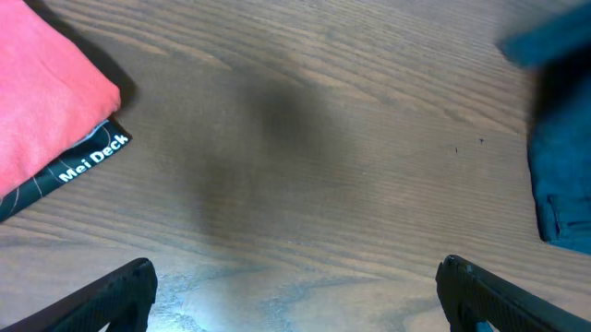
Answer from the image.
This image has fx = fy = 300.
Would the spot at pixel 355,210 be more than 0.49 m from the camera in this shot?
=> No.
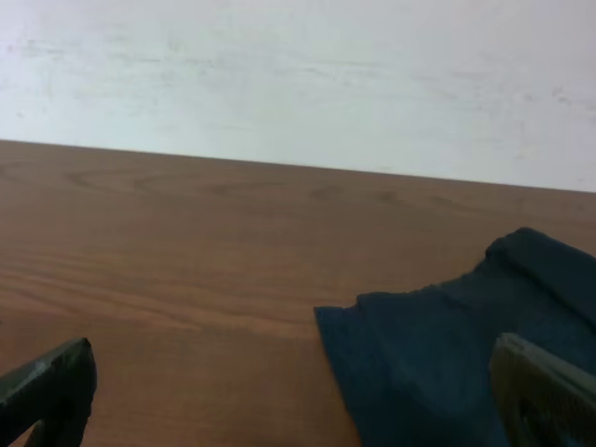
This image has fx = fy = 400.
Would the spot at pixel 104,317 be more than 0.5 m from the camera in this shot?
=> No.
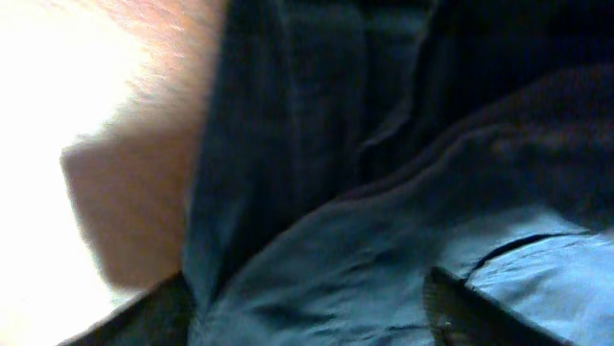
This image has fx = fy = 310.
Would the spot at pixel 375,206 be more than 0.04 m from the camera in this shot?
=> Yes.
